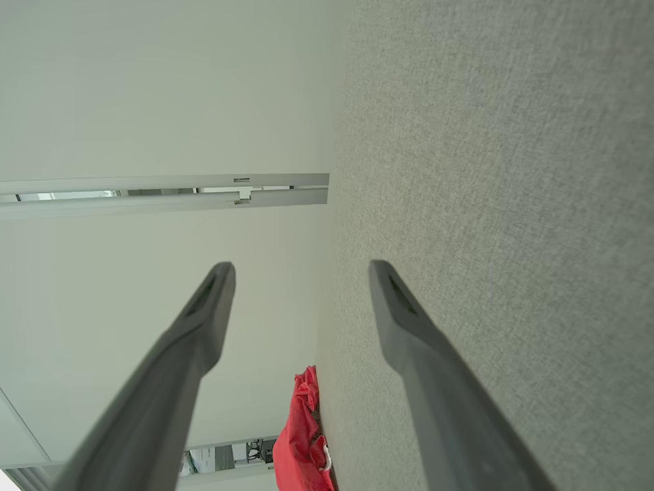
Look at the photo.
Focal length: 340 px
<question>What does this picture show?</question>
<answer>Two grey gripper fingers reach toward a plain grey surface beside pale panels, with a bright red item near the bottom edge.</answer>
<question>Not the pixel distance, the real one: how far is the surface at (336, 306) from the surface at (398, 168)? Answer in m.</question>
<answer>0.219 m</answer>
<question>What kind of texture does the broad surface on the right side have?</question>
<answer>Fine, speckled, fabric-like texture</answer>
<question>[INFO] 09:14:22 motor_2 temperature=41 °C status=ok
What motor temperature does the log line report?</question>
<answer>The log line reports a motor temperature of 41 °C.</answer>
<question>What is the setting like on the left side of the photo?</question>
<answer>It looks like an indoor space with smooth, pale panels and a narrow gap between them.</answer>
